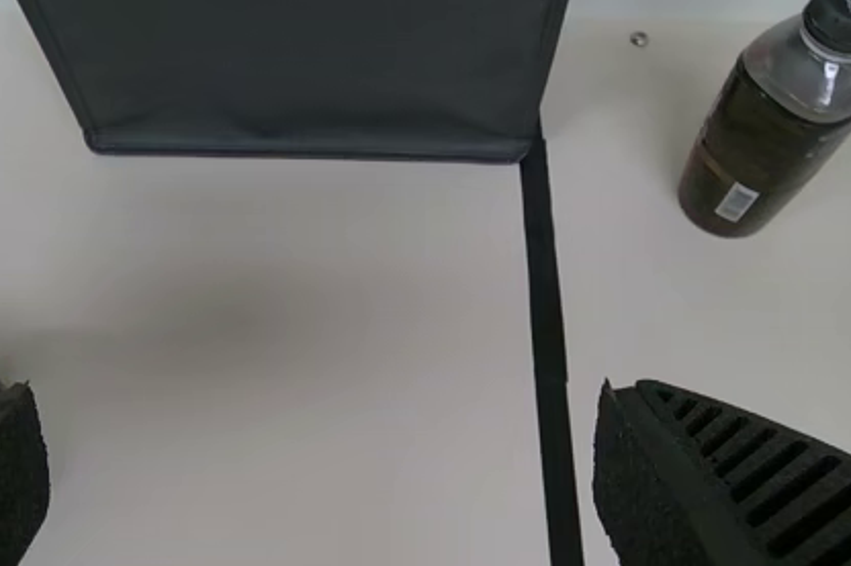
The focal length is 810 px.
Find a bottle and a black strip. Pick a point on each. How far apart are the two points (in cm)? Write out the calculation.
Bottle: pixel (811, 78), depth ≈ 40.0 cm
Black strip: pixel (536, 211), depth ≈ 52.1 cm
Offset across the image ≈ 12.3 cm
Depth offset = 52.1 - 40.0 = 12.1 cm
Straight-line distance = √(offset across the image² + depth offset²) = √(12.3² + 12.1²) = 17.3 cm
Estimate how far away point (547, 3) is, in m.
0.424
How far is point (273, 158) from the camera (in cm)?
53.8
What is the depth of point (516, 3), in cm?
42.5
